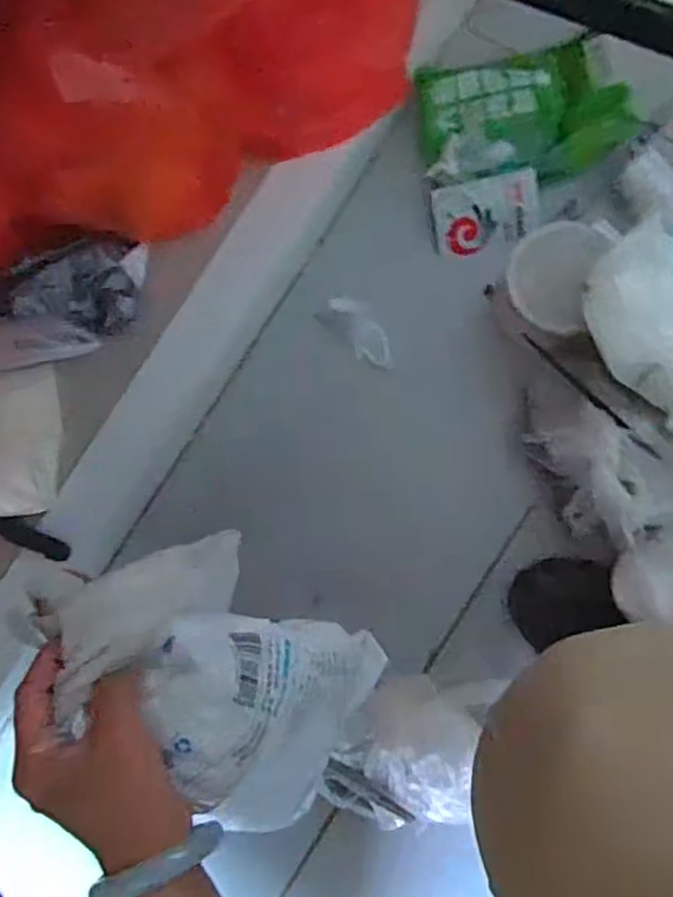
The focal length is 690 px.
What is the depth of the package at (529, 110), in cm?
62.2
